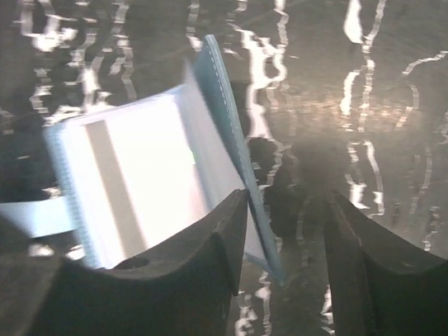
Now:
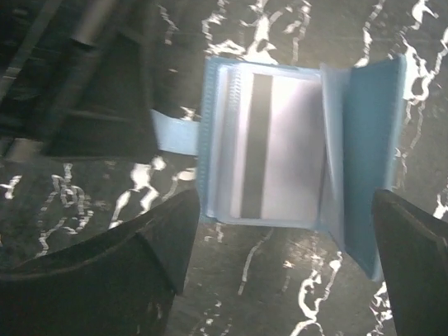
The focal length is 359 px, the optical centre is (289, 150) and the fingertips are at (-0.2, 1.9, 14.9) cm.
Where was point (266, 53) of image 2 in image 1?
[104, 102]
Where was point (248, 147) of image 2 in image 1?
[110, 197]
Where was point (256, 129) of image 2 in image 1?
[108, 176]
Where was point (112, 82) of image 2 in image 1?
out of view
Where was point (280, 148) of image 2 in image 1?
[144, 184]
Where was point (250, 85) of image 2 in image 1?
[86, 138]
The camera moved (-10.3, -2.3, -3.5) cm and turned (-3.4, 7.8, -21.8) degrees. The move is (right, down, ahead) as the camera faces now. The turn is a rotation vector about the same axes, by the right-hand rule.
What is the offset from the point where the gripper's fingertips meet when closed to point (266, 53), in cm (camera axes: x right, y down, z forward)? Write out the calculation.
Same point in image 1: (104, 102)
Lens distortion: small
Without the rotation = (104, 102) rotated by (3.4, -7.8, 21.8) degrees = (74, -6)
Disparity in x = 74 - 266 = -192 px
Pixels from centre = 74 - 289 = -215 px
Depth = (focal length × move right - pixels from centre × move ahead) / disparity = (359 × (-10.3) - (-215) × (-3.5)) / (-192) = (-3697.7 - 752.5) / (-192) = -4450.2 / (-192) = 23.2 cm
Right of the camera = (x - centre x) × depth / focal length = (266 - 289) × 23.2 / 359 = -1.5 cm
Down from the camera = (y - centre y) × depth / focal length = (53 - 150) × 23.2 / 359 = -6.3 cm
From the fingertips = (right, down, depth) - fingertips = (-1.5, -6.3, 23.2) - (-0.2, 1.9, 14.9) = (-1.3, -8.2, 8.3) cm
Between the fingers? no
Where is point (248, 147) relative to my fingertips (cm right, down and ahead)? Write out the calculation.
Same point in image 1: (110, 197)
Lens distortion: small
Without the rotation = (110, 197) rotated by (3.4, -7.8, 21.8) degrees = (44, 94)
Disparity in x = 44 - 248 = -204 px
Pixels from centre = 44 - 289 = -245 px
Depth = (focal length × move right - pixels from centre × move ahead) / disparity = (359 × (-10.3) - (-245) × (-3.5)) / (-204) = (-3697.7 - 857.5) / (-204) = -4555.2 / (-204) = 22.3 cm
Right of the camera = (x - centre x) × depth / focal length = (248 - 289) × 22.3 / 359 = -2.5 cm
Down from the camera = (y - centre y) × depth / focal length = (147 - 150) × 22.3 / 359 = -0.2 cm
From the fingertips = (right, down, depth) - fingertips = (-2.5, -0.2, 22.3) - (-0.2, 1.9, 14.9) = (-2.3, -2.1, 7.4) cm
Between the fingers? no
